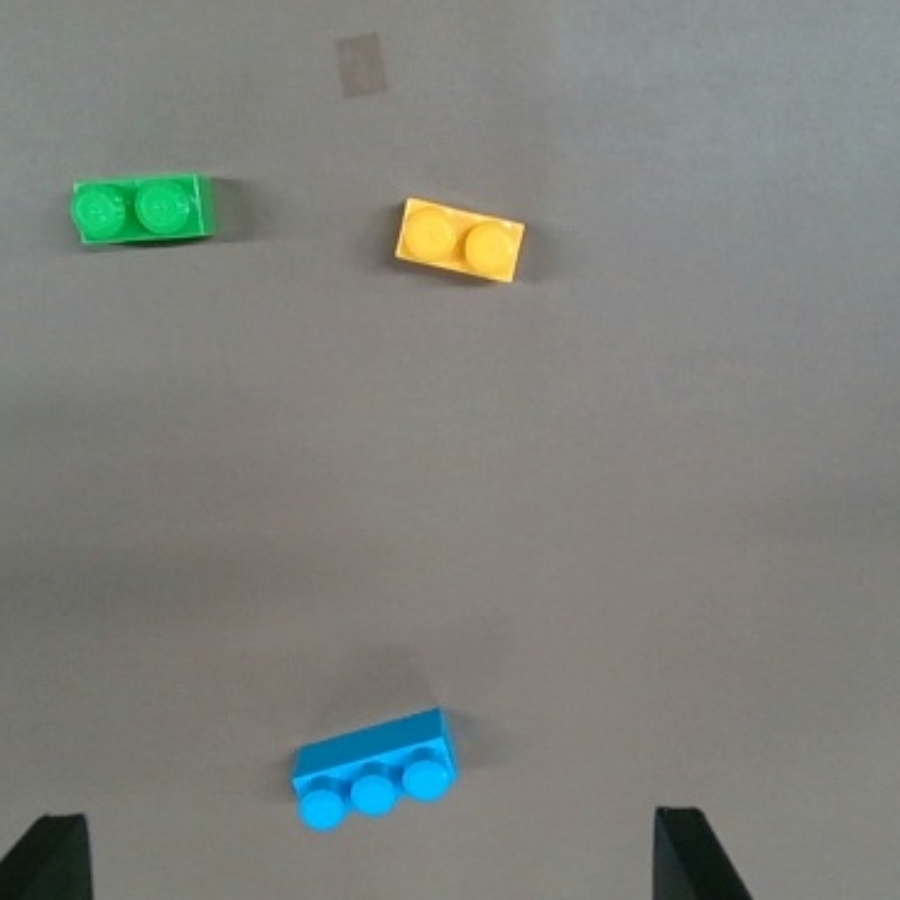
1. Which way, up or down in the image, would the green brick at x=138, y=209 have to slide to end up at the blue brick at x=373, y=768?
Down.
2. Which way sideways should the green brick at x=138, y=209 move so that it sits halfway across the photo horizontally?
Right.
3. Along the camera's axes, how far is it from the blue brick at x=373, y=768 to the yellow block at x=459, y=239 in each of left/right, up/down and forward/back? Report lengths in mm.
Right by 49 millimeters, up by 297 millimeters and back by 71 millimeters.
